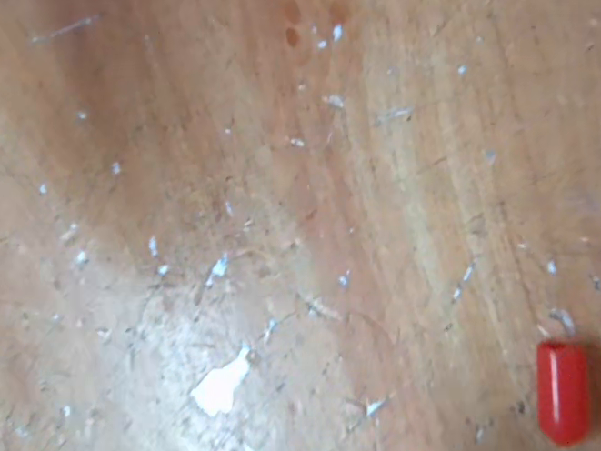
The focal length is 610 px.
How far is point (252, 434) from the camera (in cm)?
14.5
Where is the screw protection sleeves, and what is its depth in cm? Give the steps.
Position in the image: (561, 394)
Opposite edges: (564, 341), (566, 446)
Size in pixels = √((566 - 564)² + (446 - 341)²) = 105 px
Actual size ≈ 1.9 cm
Depth = focal length × actual size / size in pixels = 610 × 1.9 / 105 = 11.0 cm
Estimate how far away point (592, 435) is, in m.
0.123
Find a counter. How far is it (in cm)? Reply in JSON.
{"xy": [134, 110], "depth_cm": 15.4}
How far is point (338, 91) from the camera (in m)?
0.138
